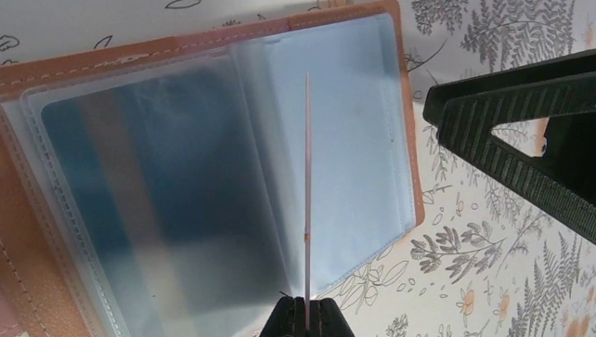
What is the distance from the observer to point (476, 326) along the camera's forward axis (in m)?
0.27

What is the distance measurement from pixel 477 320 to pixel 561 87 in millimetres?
204

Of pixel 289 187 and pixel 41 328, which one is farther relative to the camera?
pixel 289 187

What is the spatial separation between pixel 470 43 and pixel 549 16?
10.3cm

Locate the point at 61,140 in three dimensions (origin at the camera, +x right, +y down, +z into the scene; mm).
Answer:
(-57, -7, 96)

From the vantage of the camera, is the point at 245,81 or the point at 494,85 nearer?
the point at 245,81

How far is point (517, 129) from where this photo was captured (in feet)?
0.87

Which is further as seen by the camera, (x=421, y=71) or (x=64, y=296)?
(x=421, y=71)

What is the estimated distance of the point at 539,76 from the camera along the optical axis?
16.1cm

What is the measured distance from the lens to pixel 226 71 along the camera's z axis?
123mm

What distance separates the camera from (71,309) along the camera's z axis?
105mm

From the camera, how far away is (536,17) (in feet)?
0.85

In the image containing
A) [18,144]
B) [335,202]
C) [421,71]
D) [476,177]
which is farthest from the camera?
[476,177]

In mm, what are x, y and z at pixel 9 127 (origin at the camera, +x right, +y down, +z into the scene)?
(-65, -9, 91)

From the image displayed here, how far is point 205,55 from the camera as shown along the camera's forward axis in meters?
0.12

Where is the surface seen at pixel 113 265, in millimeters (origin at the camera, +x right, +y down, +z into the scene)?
(-50, 26, 108)

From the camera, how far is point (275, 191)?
0.451ft

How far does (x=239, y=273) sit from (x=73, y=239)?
2.03 inches

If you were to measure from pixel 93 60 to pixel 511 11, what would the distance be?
0.767 feet

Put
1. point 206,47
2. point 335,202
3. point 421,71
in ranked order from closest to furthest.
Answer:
point 206,47 < point 335,202 < point 421,71

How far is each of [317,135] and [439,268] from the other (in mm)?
131

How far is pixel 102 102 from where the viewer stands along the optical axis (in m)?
0.10

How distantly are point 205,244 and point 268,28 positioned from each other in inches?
2.81
